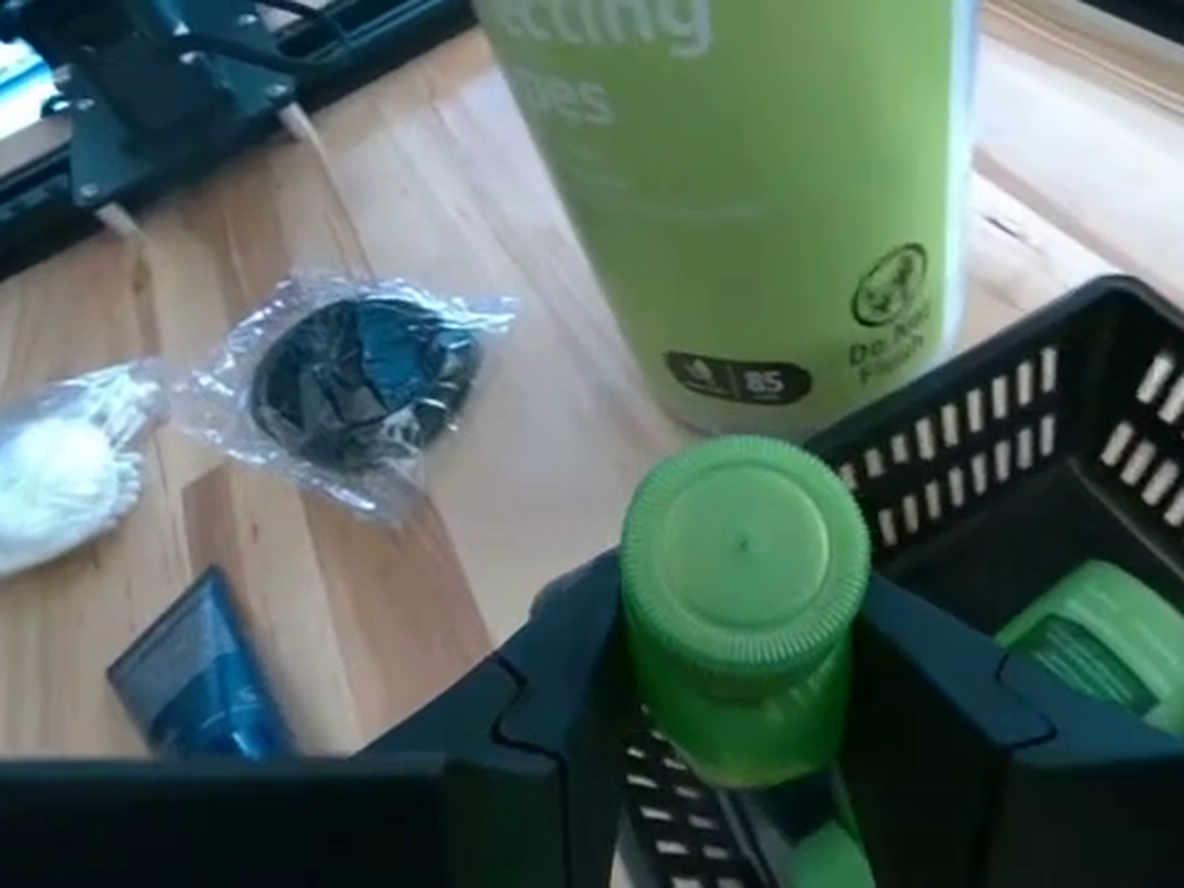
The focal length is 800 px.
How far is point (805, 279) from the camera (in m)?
0.180
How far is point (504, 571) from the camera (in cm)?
24.2
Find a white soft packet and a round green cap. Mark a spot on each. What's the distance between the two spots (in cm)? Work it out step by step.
White soft packet: at (30, 484), depth: about 28.4 cm
Round green cap: at (748, 543), depth: about 7.7 cm
Gap across the image: about 23.4 cm
Depth gap = 28.4 - 7.7 = 20.7 cm
Straight-line distance = sqrt(gap across the image^2 + depth gap^2) = sqrt(23.4^2 + 20.7^2) = 31.2 cm
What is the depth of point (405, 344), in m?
0.301
